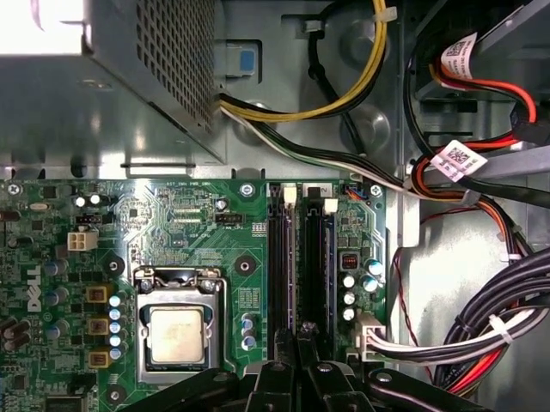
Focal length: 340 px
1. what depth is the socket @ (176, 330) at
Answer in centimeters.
18.9
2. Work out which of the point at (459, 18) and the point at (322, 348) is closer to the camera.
point at (459, 18)
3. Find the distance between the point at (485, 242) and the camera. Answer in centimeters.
21.1
